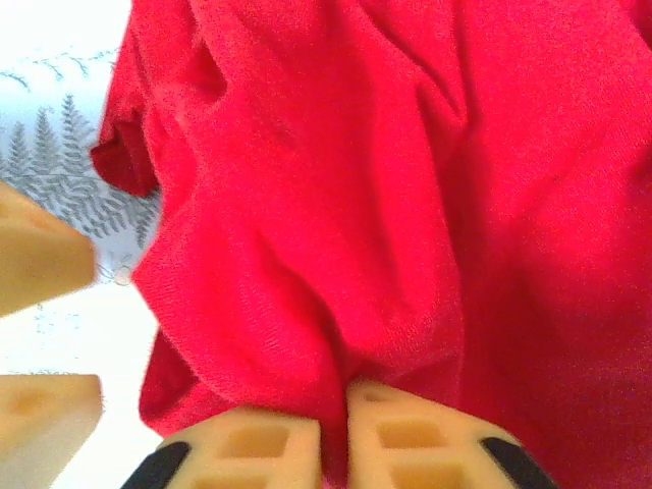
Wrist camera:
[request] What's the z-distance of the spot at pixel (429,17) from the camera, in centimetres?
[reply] Roughly 11.8 centimetres
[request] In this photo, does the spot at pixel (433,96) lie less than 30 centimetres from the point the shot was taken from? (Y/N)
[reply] Y
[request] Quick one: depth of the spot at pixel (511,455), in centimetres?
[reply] Roughly 5.9 centimetres
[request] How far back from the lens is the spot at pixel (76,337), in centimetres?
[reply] Roughly 20.1 centimetres
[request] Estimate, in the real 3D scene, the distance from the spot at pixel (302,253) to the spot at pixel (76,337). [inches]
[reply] Roughly 7.0 inches
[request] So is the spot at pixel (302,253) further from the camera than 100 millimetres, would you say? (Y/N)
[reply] N
